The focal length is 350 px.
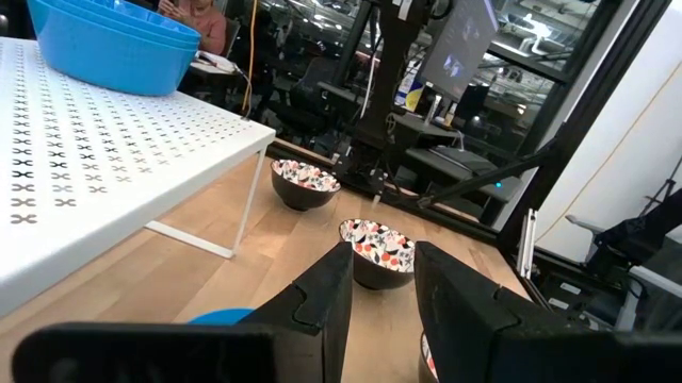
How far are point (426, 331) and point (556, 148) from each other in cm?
76.6

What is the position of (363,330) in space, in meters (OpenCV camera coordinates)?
(0.021, 0.143, 0.366)

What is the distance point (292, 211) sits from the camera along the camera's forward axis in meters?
0.563

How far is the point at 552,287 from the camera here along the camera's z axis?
31.68 inches

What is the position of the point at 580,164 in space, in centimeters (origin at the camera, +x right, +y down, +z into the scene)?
(163.4, -21.7, 236.6)

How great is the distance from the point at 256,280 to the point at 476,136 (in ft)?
10.816

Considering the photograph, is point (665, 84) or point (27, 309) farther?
point (665, 84)

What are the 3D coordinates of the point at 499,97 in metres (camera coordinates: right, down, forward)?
(1.432, -0.910, 3.169)

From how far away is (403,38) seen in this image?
0.555 metres

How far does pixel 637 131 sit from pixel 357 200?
248.7 centimetres

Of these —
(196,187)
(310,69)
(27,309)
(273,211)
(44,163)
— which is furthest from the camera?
(310,69)

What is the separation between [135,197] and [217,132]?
0.135 m

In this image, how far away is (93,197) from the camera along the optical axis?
0.140 metres

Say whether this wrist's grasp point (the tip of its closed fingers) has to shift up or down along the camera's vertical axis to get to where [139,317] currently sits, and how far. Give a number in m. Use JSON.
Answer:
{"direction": "down", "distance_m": 0.080}

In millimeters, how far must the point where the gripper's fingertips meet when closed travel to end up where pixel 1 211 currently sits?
126

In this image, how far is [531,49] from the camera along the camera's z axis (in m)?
3.062

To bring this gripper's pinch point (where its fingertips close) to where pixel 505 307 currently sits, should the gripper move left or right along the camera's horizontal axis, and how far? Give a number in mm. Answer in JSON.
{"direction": "right", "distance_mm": 19}

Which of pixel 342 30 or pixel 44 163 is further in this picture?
pixel 342 30

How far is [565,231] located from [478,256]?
6.989 feet

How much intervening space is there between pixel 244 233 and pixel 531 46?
3455 mm

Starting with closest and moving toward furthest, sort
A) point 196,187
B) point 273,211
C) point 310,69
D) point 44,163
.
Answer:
point 44,163
point 196,187
point 273,211
point 310,69

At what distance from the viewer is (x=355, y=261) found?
401 millimetres

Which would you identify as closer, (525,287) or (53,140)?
(53,140)

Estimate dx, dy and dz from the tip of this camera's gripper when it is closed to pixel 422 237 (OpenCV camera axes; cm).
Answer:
(14.3, 6.3, 56.3)

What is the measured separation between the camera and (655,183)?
7.677 ft

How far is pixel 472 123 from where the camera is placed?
327.1 cm

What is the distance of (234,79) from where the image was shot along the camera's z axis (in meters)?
2.262
